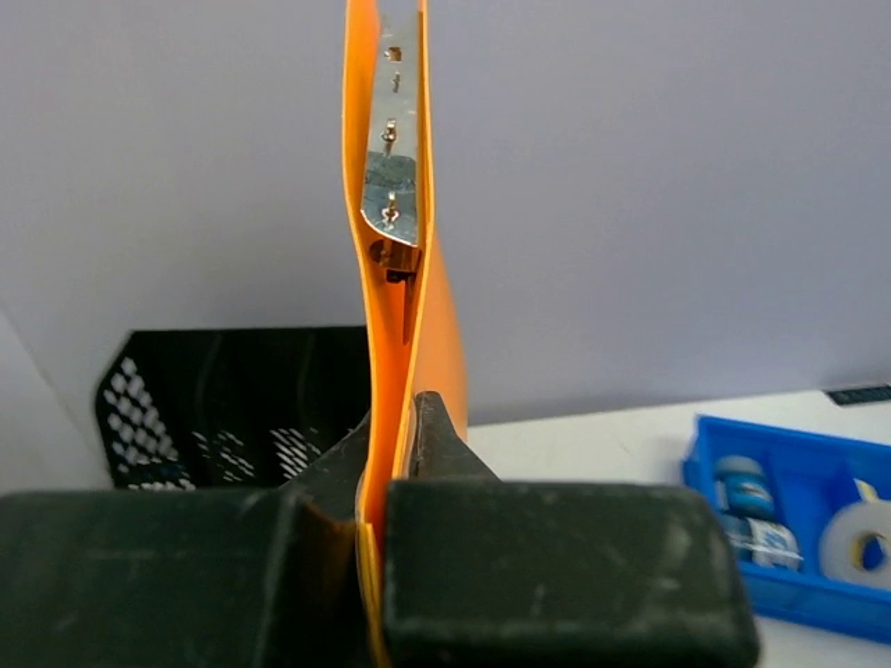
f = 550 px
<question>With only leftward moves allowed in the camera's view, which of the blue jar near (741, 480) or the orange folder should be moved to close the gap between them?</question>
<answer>the blue jar</answer>
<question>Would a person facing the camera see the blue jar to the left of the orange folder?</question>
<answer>yes</answer>
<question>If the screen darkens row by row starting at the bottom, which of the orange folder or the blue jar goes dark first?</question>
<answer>the blue jar</answer>
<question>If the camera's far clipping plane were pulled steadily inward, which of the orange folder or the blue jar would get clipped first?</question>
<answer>the blue jar</answer>
